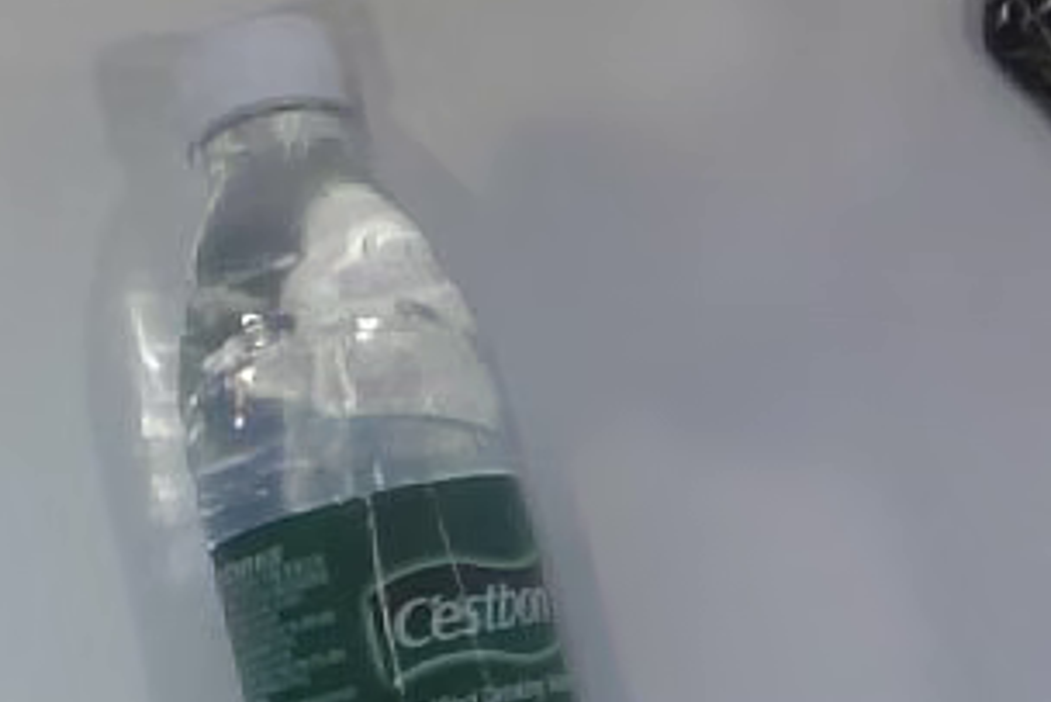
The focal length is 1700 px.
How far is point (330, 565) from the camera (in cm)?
28.8
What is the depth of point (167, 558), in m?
0.342
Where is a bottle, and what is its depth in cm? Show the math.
Location: (378, 568)
Edges: (206, 532), (512, 457)
Size in the image = √((512 − 206)² + (532 − 457)²) = 315 px
Physical size ≈ 5.6 cm
Distance = focal length × physical size ÷ size in the image = 1700 × 5.6 ÷ 315 = 30.2 cm
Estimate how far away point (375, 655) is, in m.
0.286
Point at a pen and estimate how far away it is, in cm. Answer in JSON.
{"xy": [1045, 53], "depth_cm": 36.0}
